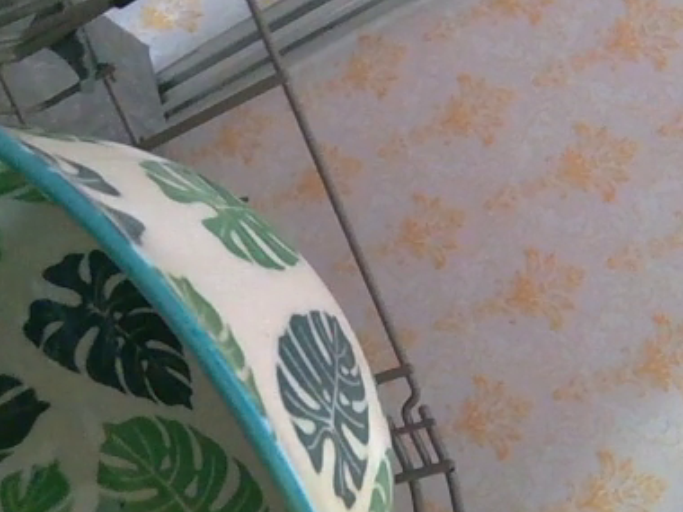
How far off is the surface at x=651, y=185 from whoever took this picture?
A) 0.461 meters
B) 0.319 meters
A
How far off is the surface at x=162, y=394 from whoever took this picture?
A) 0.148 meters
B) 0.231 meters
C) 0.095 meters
A
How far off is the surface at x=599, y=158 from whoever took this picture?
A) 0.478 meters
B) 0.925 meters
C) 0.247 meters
A
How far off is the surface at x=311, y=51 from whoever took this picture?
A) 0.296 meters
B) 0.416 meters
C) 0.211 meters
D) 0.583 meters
D
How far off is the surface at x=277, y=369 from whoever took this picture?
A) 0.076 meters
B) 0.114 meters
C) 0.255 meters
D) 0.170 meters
A
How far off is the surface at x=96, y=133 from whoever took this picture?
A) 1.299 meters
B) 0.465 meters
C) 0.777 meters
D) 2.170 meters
B
